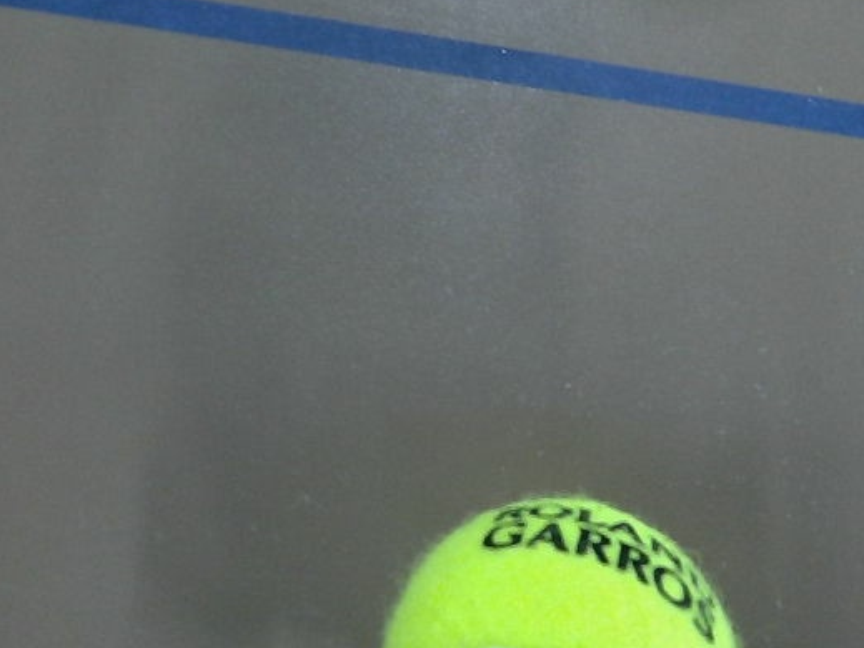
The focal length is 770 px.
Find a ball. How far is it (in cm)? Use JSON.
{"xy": [555, 597], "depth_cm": 12.3}
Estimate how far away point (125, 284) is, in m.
0.186
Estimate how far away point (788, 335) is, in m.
0.201
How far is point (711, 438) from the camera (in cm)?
19.4
